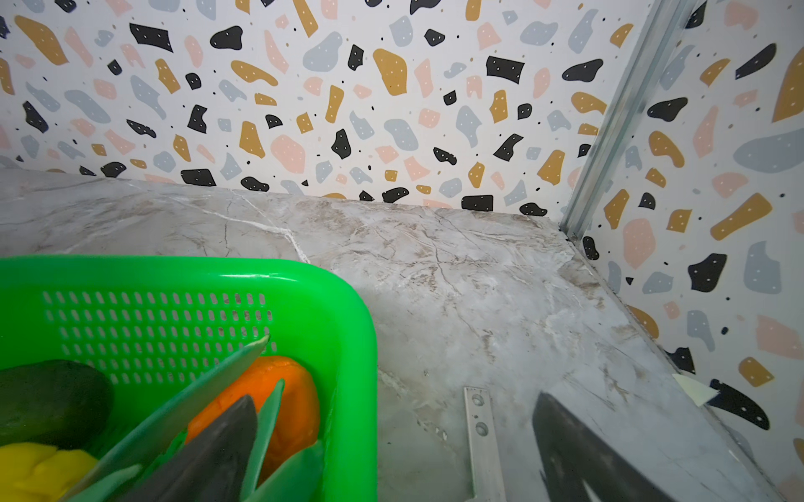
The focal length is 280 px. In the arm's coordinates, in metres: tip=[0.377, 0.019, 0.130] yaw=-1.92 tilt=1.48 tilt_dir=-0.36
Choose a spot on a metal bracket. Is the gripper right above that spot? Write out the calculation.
Metal bracket: at (487, 471)
Spot straight below the gripper: below the picture
Gap right in the picture ≈ 0.065 m
Gap up in the picture ≈ 0.029 m
Picture right, in the arm's axes = (cos(yaw), sin(yaw)) = (cos(-1.92), sin(-1.92)) = (-0.342, -0.940)
Picture up, in the arm's axes = (-sin(yaw), cos(yaw)) = (0.940, -0.342)
Move = gap right × picture right + gap up × picture up = 0.065 × (-0.342, -0.940) + 0.029 × (0.940, -0.342) = (0.005, -0.071) m
Goal = tip + move = (0.377, 0.019) + (0.005, -0.071) = (0.382, -0.052) m
Distance to move = √(0.005² + (-0.071)²) = 0.071 m
Lined up (within 0.02 m)? 0.071 ≥ 0.02, so no
